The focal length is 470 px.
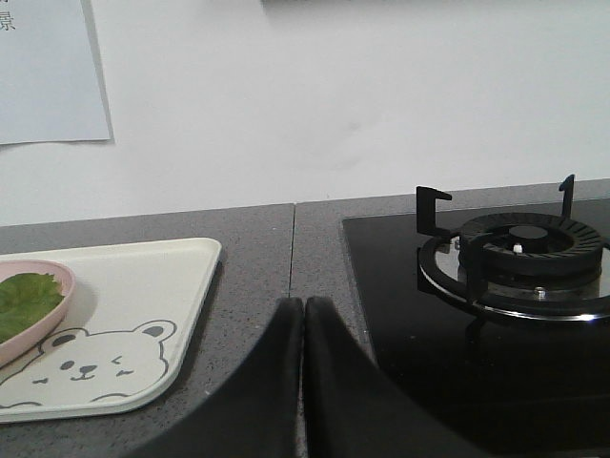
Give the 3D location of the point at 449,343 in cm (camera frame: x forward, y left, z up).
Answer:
(33.2, -10.2, -9.3)

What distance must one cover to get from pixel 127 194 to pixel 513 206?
21.02 inches

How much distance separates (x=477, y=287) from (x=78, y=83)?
555 millimetres

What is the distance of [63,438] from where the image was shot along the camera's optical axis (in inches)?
10.95

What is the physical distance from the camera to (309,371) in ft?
0.304

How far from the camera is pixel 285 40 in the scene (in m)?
0.623

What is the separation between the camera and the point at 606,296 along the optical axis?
0.362 m

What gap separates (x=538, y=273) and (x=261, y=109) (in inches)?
16.38

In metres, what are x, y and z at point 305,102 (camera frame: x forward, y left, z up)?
(0.649, -0.001, 0.150)

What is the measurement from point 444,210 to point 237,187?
291mm

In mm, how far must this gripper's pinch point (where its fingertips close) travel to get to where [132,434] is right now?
212

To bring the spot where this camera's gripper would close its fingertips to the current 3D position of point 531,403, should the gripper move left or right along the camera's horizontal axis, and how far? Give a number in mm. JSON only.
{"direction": "right", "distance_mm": 130}

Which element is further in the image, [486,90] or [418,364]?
[486,90]

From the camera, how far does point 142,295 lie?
441 mm

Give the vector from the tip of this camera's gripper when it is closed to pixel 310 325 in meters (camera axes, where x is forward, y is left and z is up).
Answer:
(-0.023, -0.001, 0.006)

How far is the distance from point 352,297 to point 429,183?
1.100 feet

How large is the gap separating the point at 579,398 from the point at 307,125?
0.475m

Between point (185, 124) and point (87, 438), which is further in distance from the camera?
point (185, 124)

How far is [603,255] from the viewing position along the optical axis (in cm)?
42.0

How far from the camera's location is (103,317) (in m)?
0.408

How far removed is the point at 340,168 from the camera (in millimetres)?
682

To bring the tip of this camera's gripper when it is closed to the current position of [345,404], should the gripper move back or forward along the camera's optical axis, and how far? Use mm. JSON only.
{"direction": "back", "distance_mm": 49}

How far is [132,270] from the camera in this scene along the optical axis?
49.6 cm

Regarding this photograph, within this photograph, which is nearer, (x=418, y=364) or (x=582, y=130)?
(x=418, y=364)

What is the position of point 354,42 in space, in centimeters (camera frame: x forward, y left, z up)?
(62.6, -6.5, 22.4)

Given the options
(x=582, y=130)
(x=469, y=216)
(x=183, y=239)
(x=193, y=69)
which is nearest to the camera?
(x=183, y=239)

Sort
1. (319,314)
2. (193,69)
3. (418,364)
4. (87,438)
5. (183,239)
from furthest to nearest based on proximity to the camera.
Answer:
(193,69) > (183,239) > (418,364) > (87,438) > (319,314)
